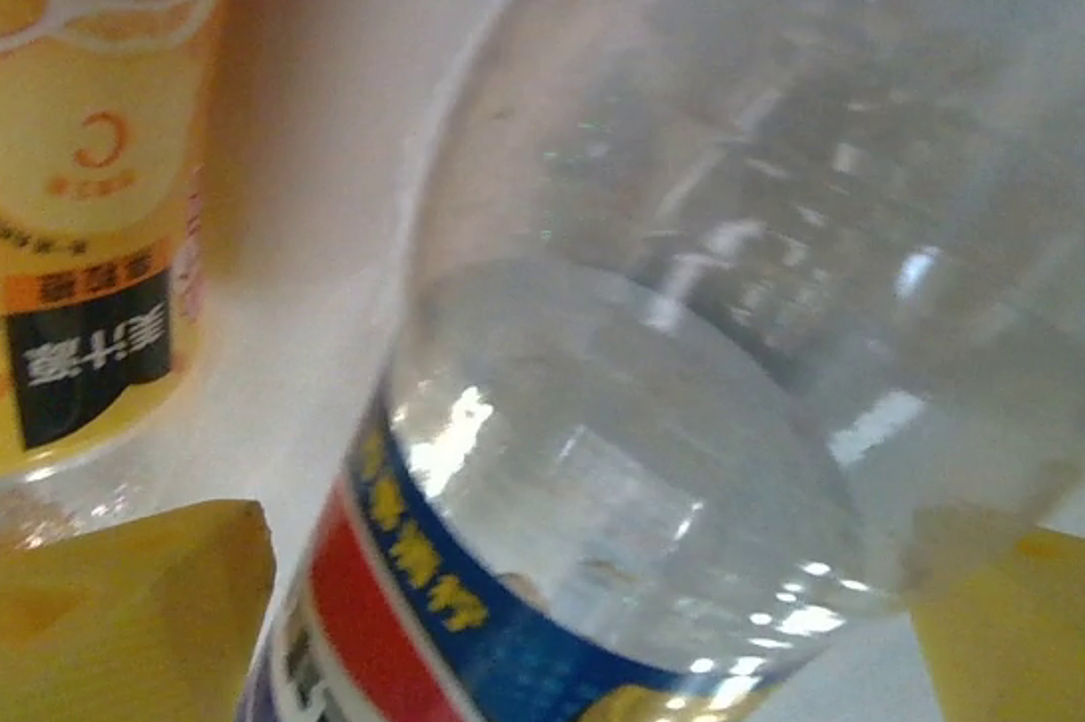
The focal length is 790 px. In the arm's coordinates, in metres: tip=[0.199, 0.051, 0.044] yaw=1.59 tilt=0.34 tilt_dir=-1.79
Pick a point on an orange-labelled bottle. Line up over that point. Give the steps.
Orange-labelled bottle: at (88, 122)
Where the gripper would land: (590, 542)
Error right in the image ≈ -0.057 m
Error up in the image ≈ 0.048 m
Image right, in the arm's axes = (cos(yaw), sin(yaw)) = (cos(1.59), sin(1.59)) = (-0.019, 1.000)
Image up, in the arm's axes = (-sin(yaw), cos(yaw)) = (-1.000, -0.019)
Move = error right × image right + error up × image up = -0.057 × (-0.019, 1.000) + 0.048 × (-1.000, -0.019) = (-0.047, -0.058) m
New position = tip + move = (0.199, 0.051) + (-0.047, -0.058) = (0.152, -0.007) m
Distance to move = √((-0.047)² + (-0.058)²) = 0.075 m
Lined up already (within 0.02 m)? 0.075 ≥ 0.02, so no
